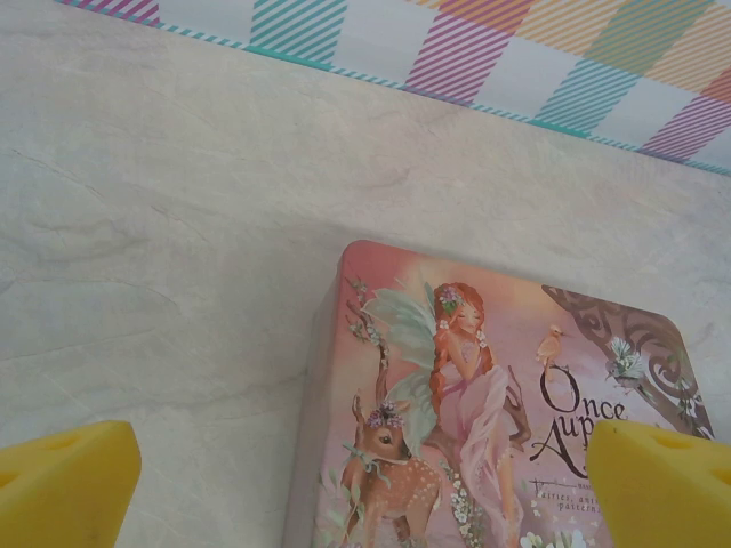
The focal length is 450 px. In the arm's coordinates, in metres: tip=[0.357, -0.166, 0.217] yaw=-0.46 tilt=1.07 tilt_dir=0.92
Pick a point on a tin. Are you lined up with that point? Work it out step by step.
Tin: pixel (491, 400)
Going straight down, the gripper lands at: (245, 522)
Error right in the image ~ 0.110 m
Error up in the image ~ 0.053 m
Image right, in the arm's axes = (cos(yaw), sin(yaw)) = (cos(-0.46), sin(-0.46)) = (0.896, -0.444)
Image up, in the arm's axes = (-sin(yaw), cos(yaw)) = (0.444, 0.896)
Move = error right * image right + error up * image up = 0.110 * (0.896, -0.444) + 0.053 * (0.444, 0.896) = (0.122, -0.001) m
Goal = tip + move = (0.357, -0.166) + (0.122, -0.001) = (0.479, -0.167) m
Distance to move = sqrt(0.122**2 + (-0.001)**2) = 0.122 m
Lined up (within 0.02 m)? 0.122 >= 0.02, so no
